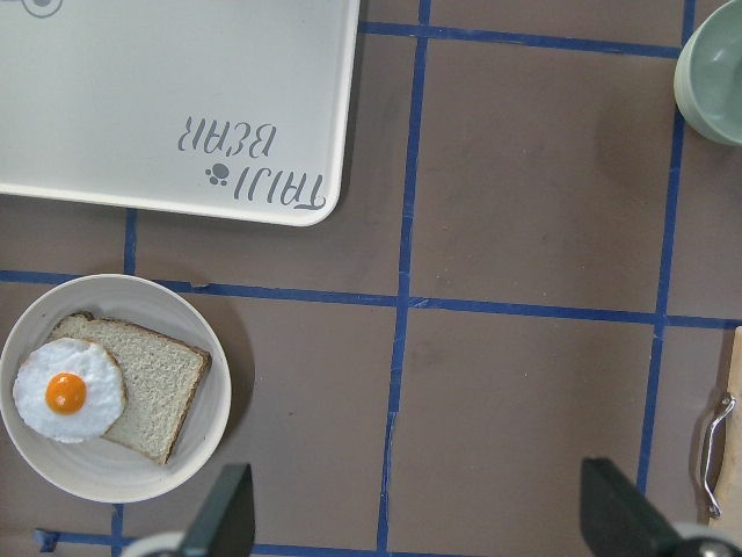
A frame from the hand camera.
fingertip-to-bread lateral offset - 0.194 m to the left.
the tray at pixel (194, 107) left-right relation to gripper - Left.
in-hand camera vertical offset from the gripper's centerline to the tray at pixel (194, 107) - 0.179 m up.
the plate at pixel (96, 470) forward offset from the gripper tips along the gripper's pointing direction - 0.308 m.
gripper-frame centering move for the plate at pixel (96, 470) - 0.261 m to the left, then 0.142 m down.
